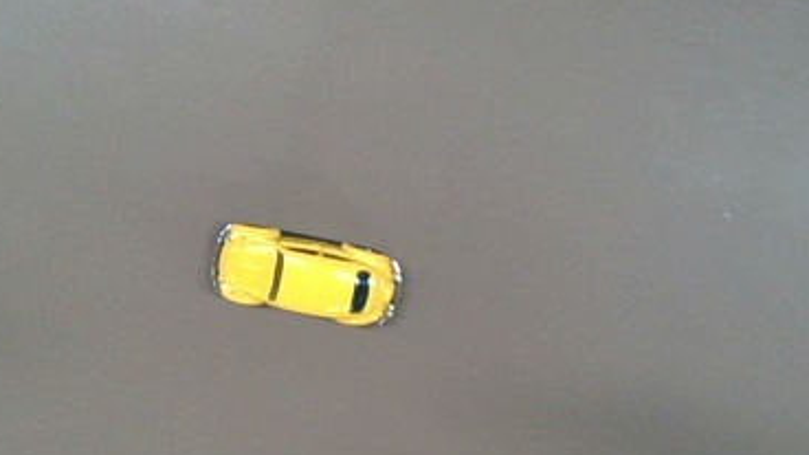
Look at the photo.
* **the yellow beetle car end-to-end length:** 111 millimeters
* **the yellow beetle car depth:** 491 millimeters
